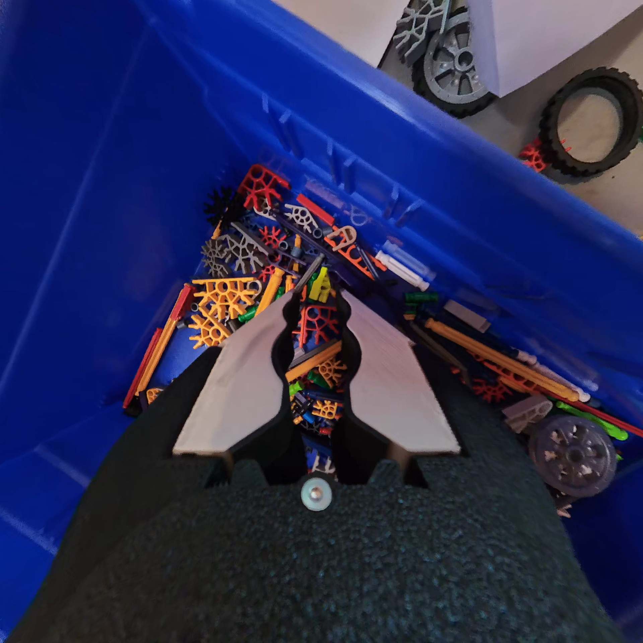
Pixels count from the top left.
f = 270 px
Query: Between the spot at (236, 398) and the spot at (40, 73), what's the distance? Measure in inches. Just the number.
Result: 3.8
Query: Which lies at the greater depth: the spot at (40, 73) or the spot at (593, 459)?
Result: spot at (593, 459)
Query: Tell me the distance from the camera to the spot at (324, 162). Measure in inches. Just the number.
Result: 3.7
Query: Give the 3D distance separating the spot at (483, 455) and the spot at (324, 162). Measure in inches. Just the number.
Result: 3.9
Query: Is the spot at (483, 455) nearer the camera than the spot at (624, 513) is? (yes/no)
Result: yes
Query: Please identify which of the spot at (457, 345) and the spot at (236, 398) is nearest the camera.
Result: spot at (236, 398)
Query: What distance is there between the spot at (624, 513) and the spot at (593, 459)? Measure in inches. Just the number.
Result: 1.2
